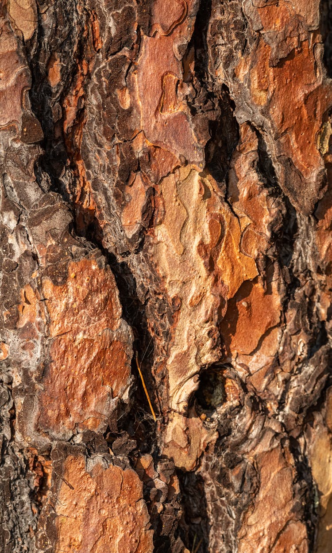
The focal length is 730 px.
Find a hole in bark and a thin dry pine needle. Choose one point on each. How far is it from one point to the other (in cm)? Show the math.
Hole in bark: at (210, 390), depth: about 43.9 cm
Thin dry pine needle: at (145, 388), depth: about 41.9 cm
Gap in the image plane: about 3.9 cm
Depth gap = 43.9 - 41.9 = 2.0 cm
Straight-line distance = sqrt(gap in the image plane^2 + depth gap^2) = sqrt(3.9^2 + 2.0^2) = 4.4 cm
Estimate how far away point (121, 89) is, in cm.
39.6
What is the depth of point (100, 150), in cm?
40.4
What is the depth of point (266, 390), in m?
0.44
